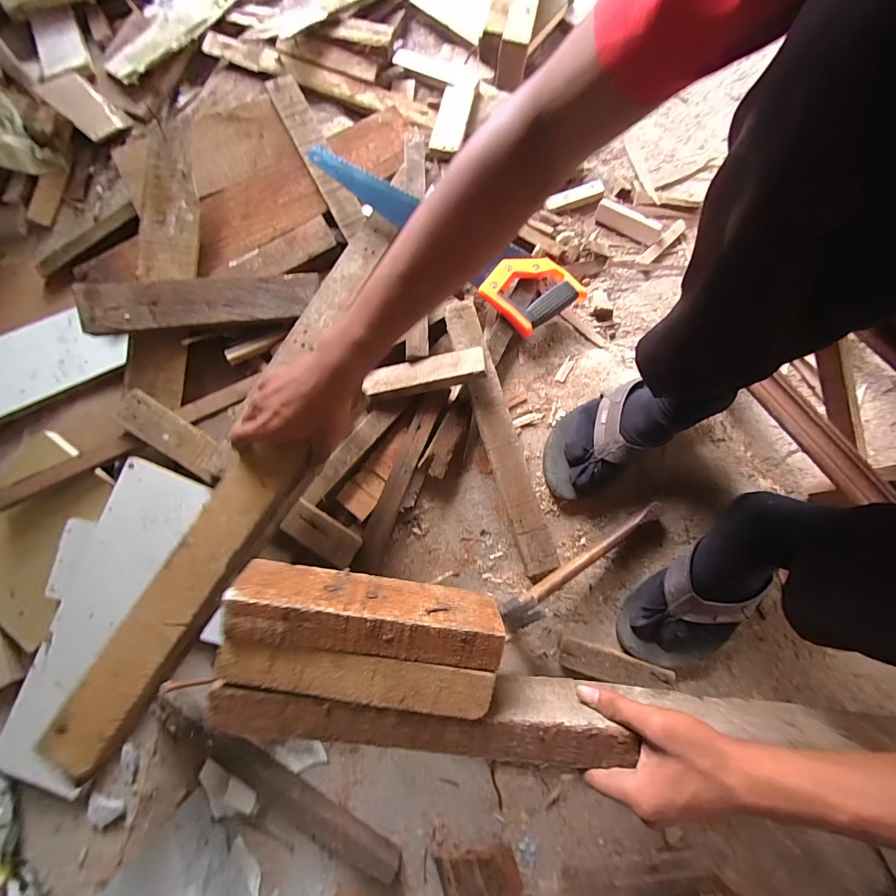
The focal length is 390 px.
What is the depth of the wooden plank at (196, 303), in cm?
55.1
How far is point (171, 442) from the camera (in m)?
0.51
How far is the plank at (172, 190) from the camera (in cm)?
57.6
